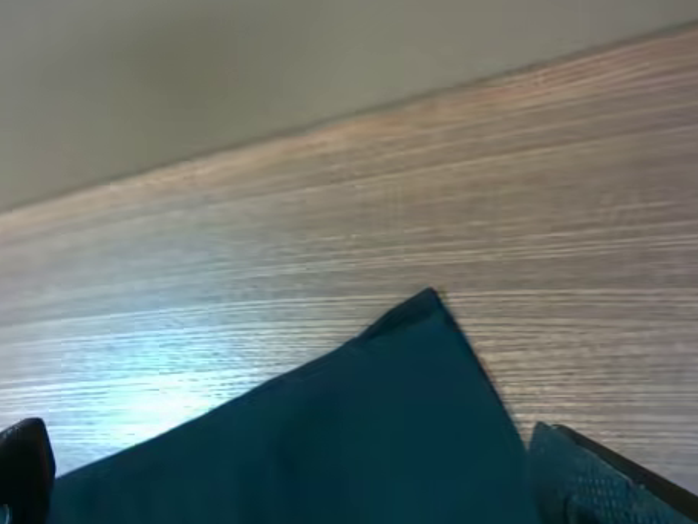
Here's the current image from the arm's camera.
the spot at (x=395, y=58) depth: 9.7 in
Euclidean the spot at (x=444, y=192)–the spot at (x=395, y=58): 2.8 in
the spot at (x=458, y=348) distance from viewpoint: 9.2 in
the spot at (x=669, y=393) observed depth: 8.1 in
